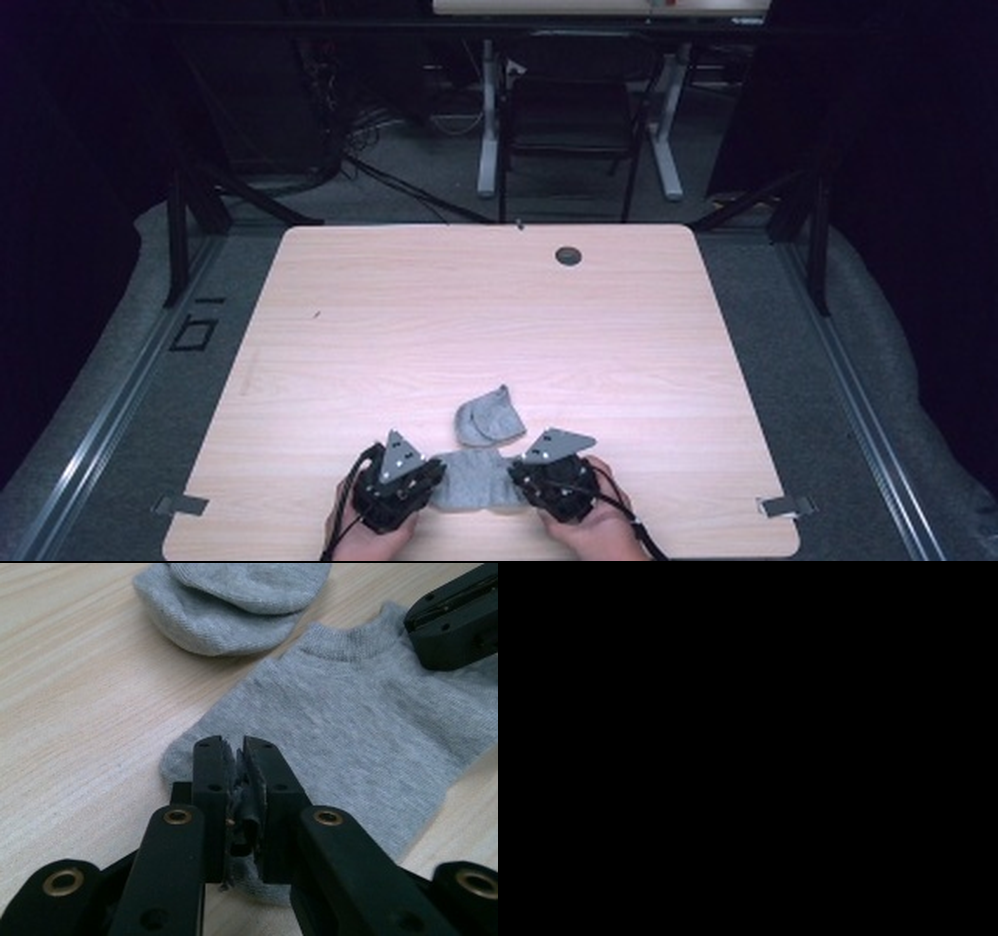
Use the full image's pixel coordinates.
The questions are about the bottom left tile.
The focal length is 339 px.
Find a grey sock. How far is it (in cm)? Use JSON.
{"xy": [374, 736], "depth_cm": 12.8}
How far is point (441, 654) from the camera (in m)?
0.13
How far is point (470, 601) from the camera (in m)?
0.13
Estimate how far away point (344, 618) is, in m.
0.16
